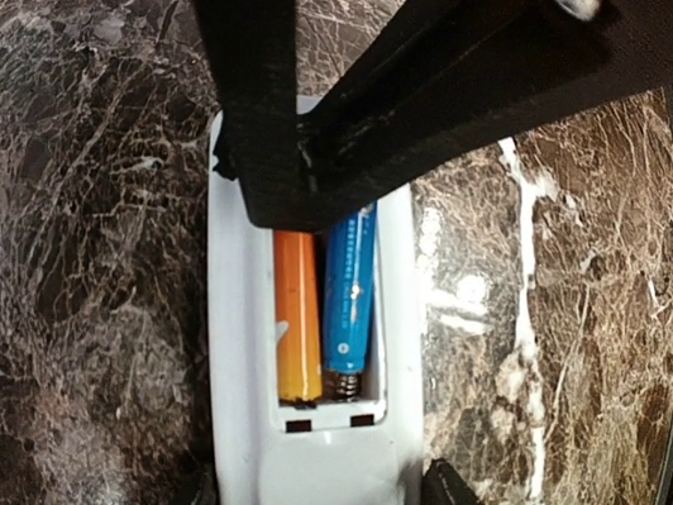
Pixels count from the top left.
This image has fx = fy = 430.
Operator: Judging from the image, how far is the white remote control at column 311, row 481 from the surface at column 645, row 332? Give it in mm. Just the number.
Robot: 141
Operator: Is the orange battery at column 296, row 315 less than 40 millimeters away from where the picture was taken?
Robot: no
Operator: what depth is the white remote control at column 311, row 481 at
Give it in mm. Just the number.
Robot: 81
Operator: What's the spatial distance between the orange battery at column 296, row 315 and the blue battery at column 348, row 290? Give it in mm. Just the number.
Robot: 12
Operator: Estimate, in the real 3D scene, the distance from the surface at column 362, row 157 to the surface at column 215, row 404. Give it in mm. Just the number.
Robot: 58
Operator: How far would I have to move to get from the surface at column 433, row 4 to the surface at column 390, row 203 in a straight line? Give it in mm. Just the number.
Robot: 46
